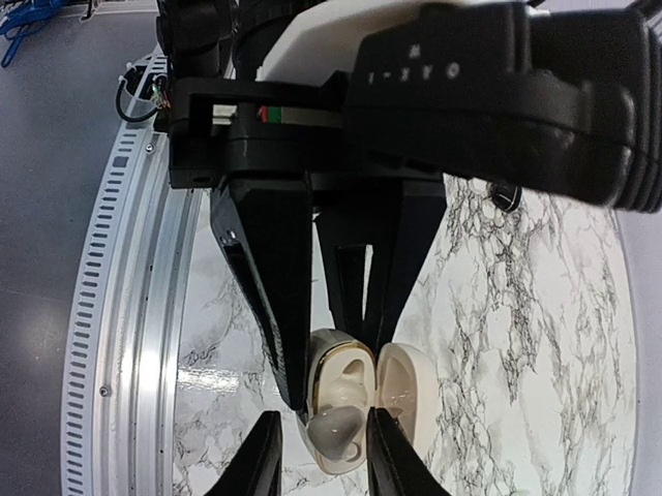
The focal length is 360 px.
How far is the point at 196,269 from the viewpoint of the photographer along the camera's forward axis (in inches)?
13.70

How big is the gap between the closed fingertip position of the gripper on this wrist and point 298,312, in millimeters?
35

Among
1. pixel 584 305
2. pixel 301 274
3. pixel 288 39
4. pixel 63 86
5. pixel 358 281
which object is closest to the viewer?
pixel 288 39

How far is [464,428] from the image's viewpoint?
347 mm

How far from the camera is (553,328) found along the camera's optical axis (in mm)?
413

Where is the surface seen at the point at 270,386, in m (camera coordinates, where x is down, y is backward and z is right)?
(0.137, -0.326, -0.050)

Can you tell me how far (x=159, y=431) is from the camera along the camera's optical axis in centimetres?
29.1

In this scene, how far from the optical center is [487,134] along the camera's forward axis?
35 mm

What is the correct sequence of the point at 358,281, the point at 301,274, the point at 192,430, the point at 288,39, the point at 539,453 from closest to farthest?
the point at 288,39 → the point at 301,274 → the point at 358,281 → the point at 192,430 → the point at 539,453

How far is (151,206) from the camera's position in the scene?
0.36 metres

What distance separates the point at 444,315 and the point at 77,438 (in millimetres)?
424

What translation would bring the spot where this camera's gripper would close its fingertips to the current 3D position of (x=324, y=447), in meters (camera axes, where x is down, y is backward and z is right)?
(0.014, -0.010, 0.000)

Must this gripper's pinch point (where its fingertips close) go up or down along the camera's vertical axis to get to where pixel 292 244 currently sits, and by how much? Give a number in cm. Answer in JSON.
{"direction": "up", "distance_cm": 5.2}

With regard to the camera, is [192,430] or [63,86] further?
[63,86]

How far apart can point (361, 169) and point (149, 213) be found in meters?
0.33

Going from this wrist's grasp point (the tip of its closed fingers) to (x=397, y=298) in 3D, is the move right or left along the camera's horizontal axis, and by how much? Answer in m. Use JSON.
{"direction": "right", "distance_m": 0.023}

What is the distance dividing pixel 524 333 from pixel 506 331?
33mm

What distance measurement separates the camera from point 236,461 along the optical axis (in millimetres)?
67

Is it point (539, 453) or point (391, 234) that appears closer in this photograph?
point (391, 234)

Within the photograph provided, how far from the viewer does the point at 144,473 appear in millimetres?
272

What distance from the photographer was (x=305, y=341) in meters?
0.11

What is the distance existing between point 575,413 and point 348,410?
0.48 meters

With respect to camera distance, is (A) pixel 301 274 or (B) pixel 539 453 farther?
(B) pixel 539 453

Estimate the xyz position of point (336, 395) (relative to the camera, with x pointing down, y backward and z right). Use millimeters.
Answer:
(48, -108, 5)

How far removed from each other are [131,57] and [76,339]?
39.3cm

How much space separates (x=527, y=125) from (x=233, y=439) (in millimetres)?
352

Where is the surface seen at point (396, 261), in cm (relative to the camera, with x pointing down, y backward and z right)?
(0.5, -11.0, 2.3)
